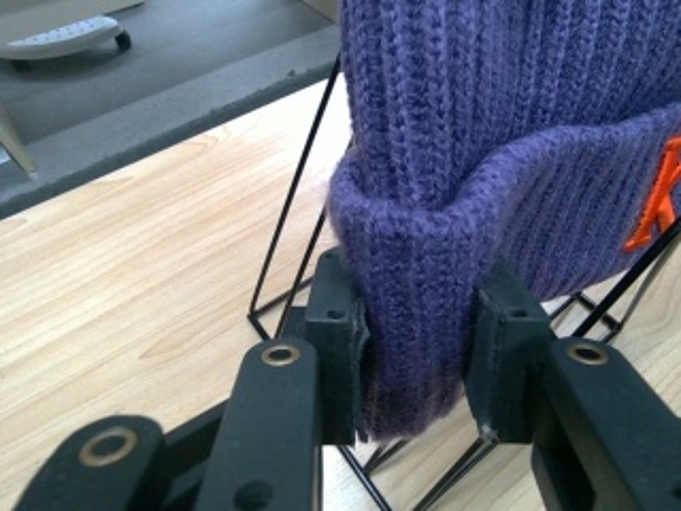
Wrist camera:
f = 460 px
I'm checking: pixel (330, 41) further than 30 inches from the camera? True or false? True
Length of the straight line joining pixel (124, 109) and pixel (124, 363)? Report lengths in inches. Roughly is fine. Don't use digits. Fifty-three inches
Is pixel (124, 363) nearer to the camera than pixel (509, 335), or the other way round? Pixel (509, 335)
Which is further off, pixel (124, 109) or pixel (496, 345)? Pixel (124, 109)
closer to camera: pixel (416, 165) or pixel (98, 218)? Pixel (416, 165)
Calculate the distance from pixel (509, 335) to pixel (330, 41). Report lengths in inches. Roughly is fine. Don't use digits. Sixty-nine inches
